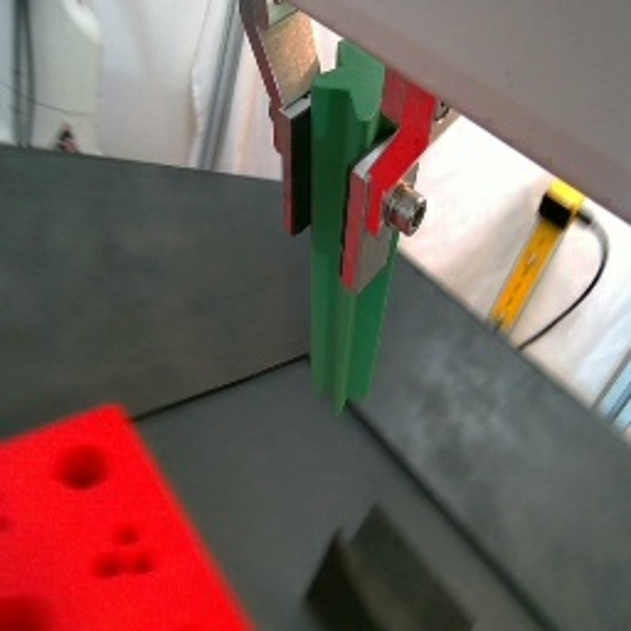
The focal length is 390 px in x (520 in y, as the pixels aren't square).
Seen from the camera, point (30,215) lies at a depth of 0.34 meters.
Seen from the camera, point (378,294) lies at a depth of 0.15 meters.
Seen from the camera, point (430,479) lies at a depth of 0.51 meters.
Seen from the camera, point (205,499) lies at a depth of 0.37 meters.
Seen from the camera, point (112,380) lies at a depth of 0.38 meters.
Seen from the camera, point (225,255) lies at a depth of 0.50 meters.
